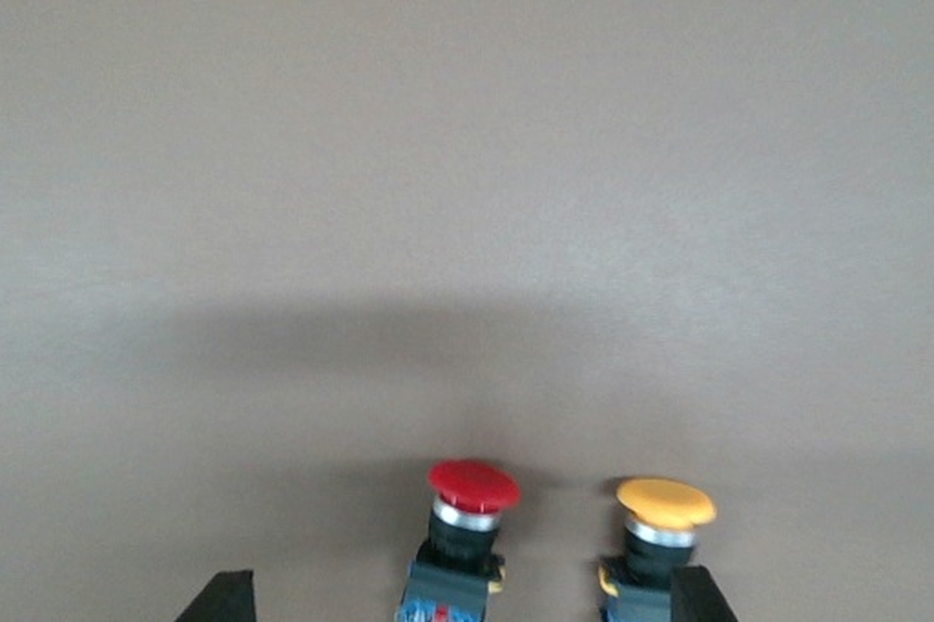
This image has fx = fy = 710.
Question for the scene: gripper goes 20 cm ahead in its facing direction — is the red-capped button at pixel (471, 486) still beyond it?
no
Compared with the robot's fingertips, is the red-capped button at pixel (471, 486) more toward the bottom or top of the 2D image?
top
